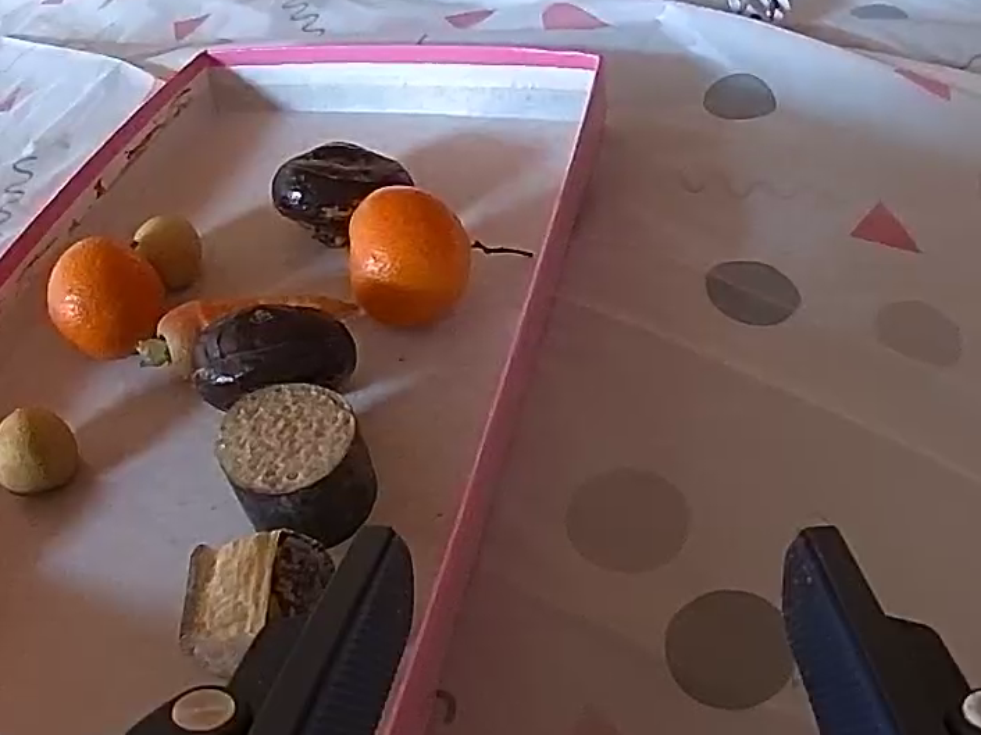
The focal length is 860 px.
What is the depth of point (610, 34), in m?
0.363
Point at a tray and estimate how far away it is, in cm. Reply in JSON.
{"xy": [46, 646], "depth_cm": 17.3}
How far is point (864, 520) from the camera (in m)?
0.209
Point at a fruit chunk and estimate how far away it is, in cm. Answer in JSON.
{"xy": [31, 452], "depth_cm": 19.3}
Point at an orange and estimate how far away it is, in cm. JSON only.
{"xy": [409, 245], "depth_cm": 23.3}
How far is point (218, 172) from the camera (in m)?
0.318
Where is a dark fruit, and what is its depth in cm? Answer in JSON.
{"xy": [324, 182], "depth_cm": 26.0}
